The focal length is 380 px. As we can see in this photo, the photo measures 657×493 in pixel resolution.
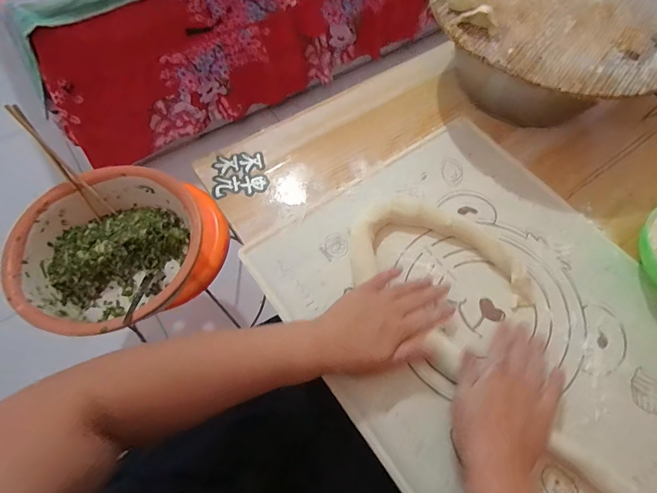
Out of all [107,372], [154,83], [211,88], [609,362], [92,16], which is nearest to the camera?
[107,372]

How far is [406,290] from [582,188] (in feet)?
1.040

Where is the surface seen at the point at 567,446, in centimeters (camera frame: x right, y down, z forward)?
(24.4, 20.3, 37.6)

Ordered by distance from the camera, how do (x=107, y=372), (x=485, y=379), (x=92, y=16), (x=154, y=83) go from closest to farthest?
(x=107, y=372), (x=485, y=379), (x=92, y=16), (x=154, y=83)

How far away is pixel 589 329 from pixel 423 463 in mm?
249

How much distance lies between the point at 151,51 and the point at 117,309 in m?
0.620

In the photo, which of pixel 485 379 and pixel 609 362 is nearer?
pixel 485 379

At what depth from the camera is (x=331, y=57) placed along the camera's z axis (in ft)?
4.146

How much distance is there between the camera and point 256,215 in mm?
513

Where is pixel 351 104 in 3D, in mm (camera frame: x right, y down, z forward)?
(38, -222, 599)

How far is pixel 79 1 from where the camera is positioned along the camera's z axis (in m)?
0.801

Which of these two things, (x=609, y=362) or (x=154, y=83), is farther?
(x=154, y=83)

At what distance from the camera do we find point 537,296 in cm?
44.7

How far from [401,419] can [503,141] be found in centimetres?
42.5

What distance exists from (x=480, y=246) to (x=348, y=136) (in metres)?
0.253

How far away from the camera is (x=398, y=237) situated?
1.623ft

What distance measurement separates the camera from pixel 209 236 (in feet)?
2.527

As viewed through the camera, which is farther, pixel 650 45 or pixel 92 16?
pixel 92 16

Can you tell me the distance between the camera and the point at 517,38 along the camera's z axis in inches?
18.77

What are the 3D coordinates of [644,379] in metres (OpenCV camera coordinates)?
(0.354, 0.149, 0.409)

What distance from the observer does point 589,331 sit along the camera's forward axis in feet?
1.418

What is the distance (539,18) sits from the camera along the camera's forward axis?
1.625 feet

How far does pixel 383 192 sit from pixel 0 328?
1053 millimetres
